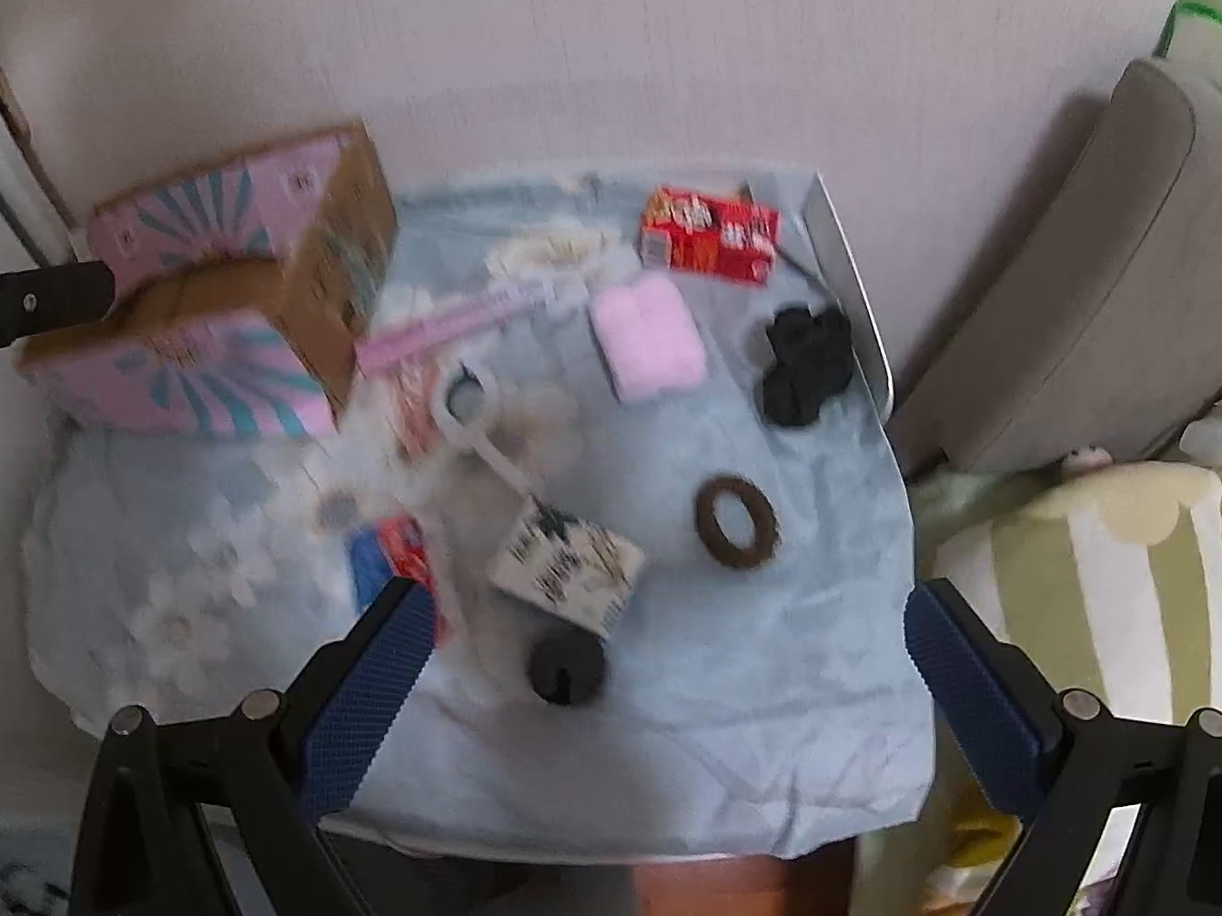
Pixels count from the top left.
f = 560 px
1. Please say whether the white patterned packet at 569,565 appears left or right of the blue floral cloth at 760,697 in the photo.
left
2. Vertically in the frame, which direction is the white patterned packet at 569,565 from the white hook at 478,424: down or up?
down
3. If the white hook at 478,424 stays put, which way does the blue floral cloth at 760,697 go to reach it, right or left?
left
